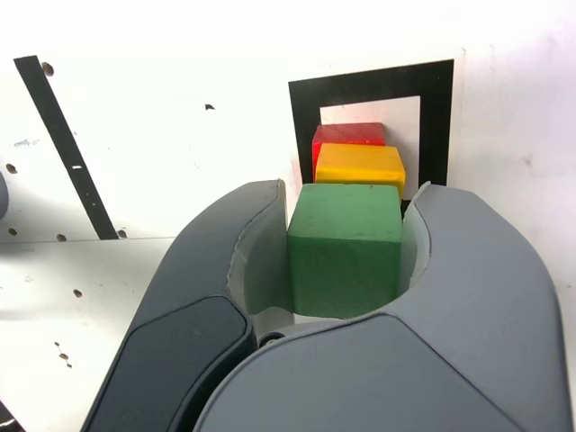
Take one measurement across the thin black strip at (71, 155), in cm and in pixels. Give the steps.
True size ≈ 14.9 cm
Opposite edges: (24, 57), (111, 238)
Apparent size = √((111 - 24)² + (238 - 57)²) = 201 px
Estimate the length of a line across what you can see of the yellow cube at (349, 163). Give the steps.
True size ≈ 4.1 cm
Opposite edges: (319, 157), (405, 174)
Apparent size = √((405 - 319)² + (174 - 157)²) = 88 px
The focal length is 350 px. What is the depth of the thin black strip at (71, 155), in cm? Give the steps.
Distance = focal length · true size / apparent size = 350 · 14.9 / 201 = 25.9 cm
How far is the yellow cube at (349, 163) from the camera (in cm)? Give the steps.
Distance = focal length · true size / apparent size = 350 · 4.1 / 88 = 16.3 cm
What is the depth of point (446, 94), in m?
0.210
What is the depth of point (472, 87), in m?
0.205
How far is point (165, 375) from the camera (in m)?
0.062
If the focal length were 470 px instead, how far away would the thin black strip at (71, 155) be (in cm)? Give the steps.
Distance = focal length · true size / apparent size = 470 · 14.9 / 201 = 34.8 cm
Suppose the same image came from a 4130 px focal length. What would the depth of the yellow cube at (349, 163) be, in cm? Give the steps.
Distance = focal length · true size / apparent size = 4130 · 4.1 / 88 = 192.4 cm
